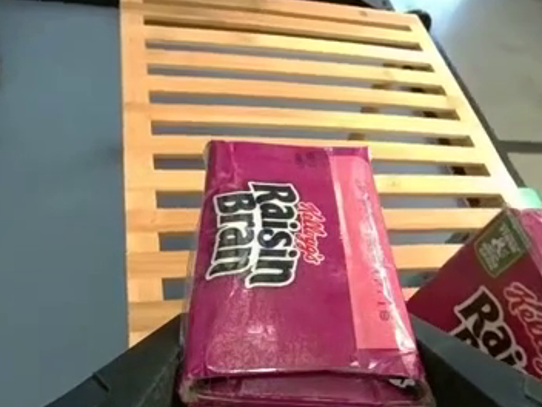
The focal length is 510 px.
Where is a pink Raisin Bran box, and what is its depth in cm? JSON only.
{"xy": [302, 390], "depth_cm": 8.4}
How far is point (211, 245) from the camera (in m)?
0.100
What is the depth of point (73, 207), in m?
0.458
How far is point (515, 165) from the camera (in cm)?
206.5
